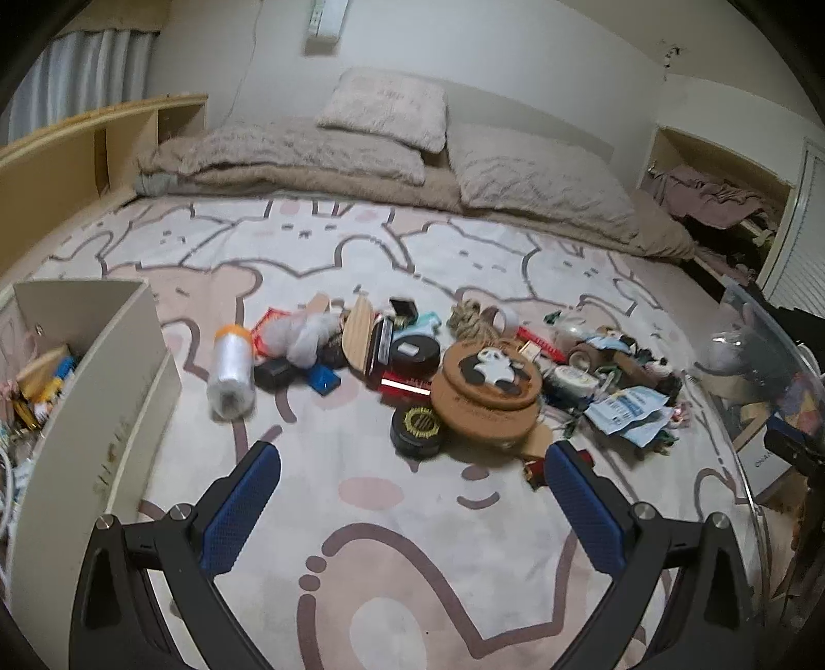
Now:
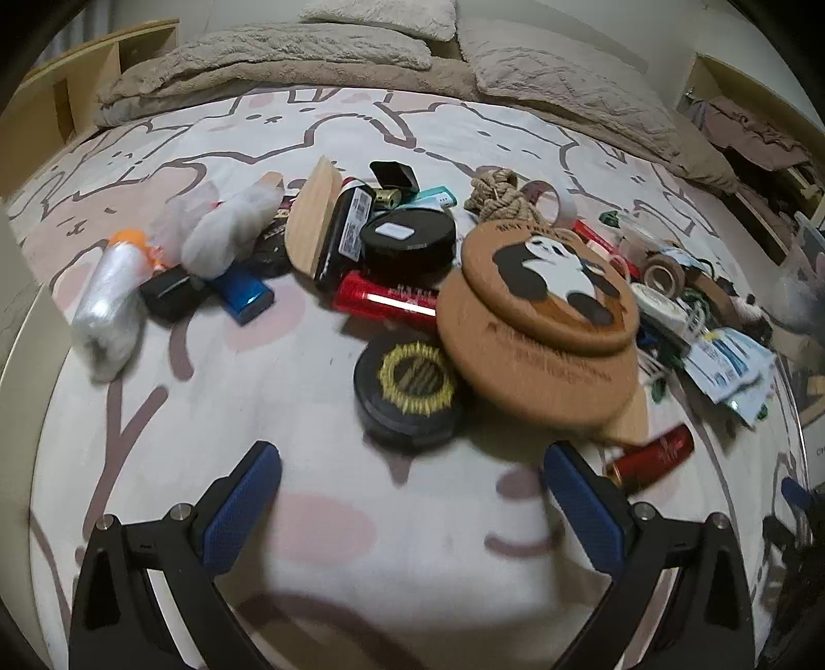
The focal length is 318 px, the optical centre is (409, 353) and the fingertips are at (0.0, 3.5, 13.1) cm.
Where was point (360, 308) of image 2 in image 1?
[390, 390]
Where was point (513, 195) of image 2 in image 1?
[475, 319]
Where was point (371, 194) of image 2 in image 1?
[391, 322]
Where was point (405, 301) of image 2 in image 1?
[415, 387]
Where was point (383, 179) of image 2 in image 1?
[397, 310]
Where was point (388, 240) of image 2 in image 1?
[405, 356]
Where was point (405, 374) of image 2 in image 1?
[416, 421]
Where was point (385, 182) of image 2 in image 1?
[399, 312]
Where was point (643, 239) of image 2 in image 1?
[571, 334]
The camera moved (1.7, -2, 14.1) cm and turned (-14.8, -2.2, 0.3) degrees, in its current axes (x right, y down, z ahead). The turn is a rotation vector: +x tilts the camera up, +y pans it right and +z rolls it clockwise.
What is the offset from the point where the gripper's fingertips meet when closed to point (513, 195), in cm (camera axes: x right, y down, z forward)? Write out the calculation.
Match in image 1: (475, 319)
Lens distortion: too large to triangulate
Estimated depth: about 18.9 cm
Right of the camera: about 7.1 cm
Down from the camera: about -10.8 cm
Offset = (right, down, depth) - fingertips = (7.1, -10.8, 18.9) - (0.0, 3.5, 13.1) = (7.1, -14.3, 5.8) cm
Between the fingers? no
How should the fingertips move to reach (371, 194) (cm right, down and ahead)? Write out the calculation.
Match in image 1: (391, 322)
Lens distortion: too large to triangulate
Estimated depth: about 17.8 cm
Right of the camera: about -2.4 cm
Down from the camera: about -9.9 cm
Offset = (right, down, depth) - fingertips = (-2.4, -9.9, 17.8) - (0.0, 3.5, 13.1) = (-2.4, -13.4, 4.7) cm
Between the fingers? no
